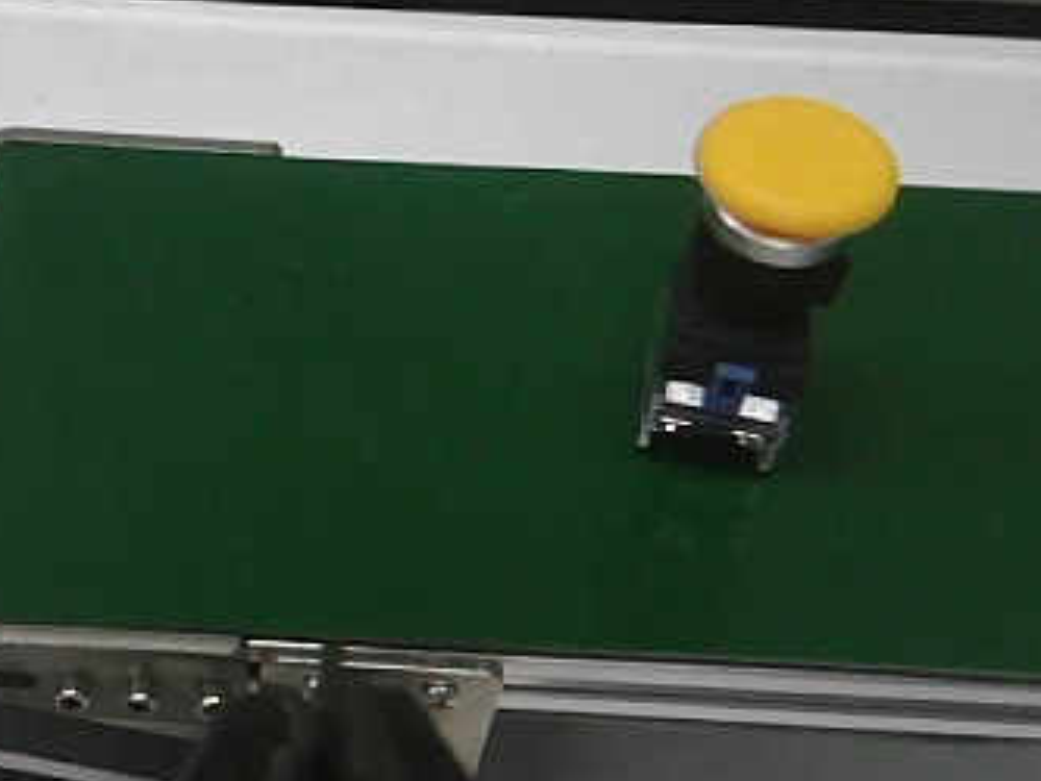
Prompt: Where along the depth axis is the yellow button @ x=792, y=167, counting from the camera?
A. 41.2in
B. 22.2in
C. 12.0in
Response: C

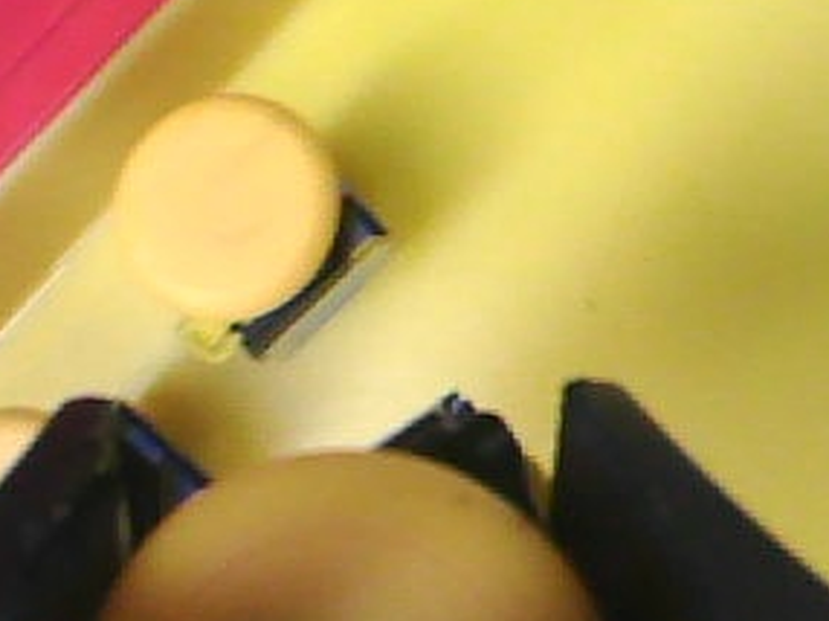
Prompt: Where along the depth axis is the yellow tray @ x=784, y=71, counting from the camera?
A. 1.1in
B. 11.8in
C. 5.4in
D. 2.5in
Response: B

